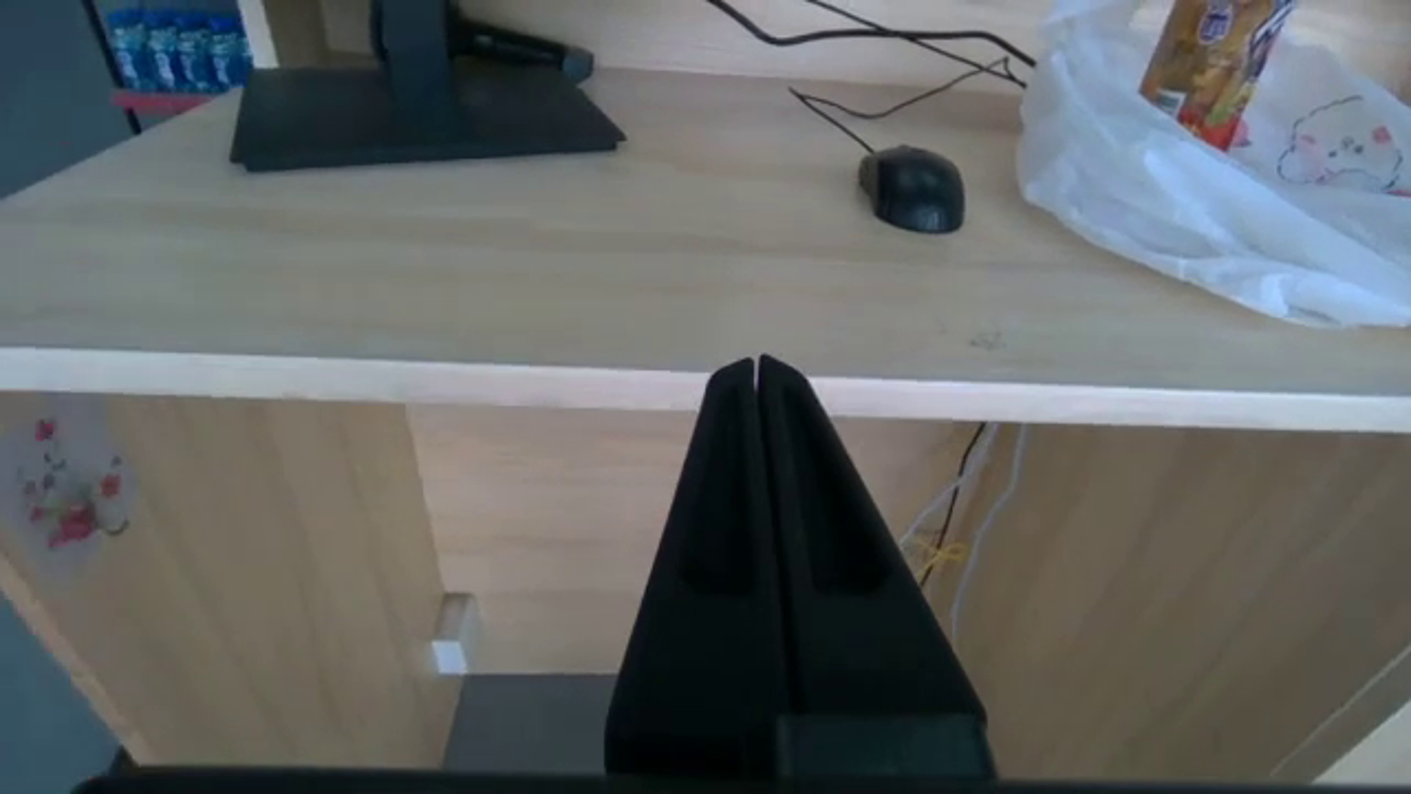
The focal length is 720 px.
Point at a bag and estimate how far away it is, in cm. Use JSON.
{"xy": [1271, 221], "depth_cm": 33.7}
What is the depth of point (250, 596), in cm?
53.2
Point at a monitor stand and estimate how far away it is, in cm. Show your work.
Position in the image: (428, 109)
Edge pixels: (246, 91), (563, 72)
Span in the image = sqrt((563 - 246)^2 + (91 - 72)^2) = 318 px
True span ≈ 22.2 cm
Distance = focal length * true span / span in the image = 720 * 22.2 / 318 = 50.3 cm
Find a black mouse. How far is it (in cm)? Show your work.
Position in the image: (909, 177)
Edge pixels: (865, 189), (964, 189)
Span in the image = 964 - 865 = 99 px
True span ≈ 5.6 cm
Distance = focal length * true span / span in the image = 720 * 5.6 / 99 = 40.7 cm
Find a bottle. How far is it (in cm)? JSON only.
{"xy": [192, 43], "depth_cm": 108.5}
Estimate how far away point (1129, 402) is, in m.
0.29
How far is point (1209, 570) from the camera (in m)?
0.58
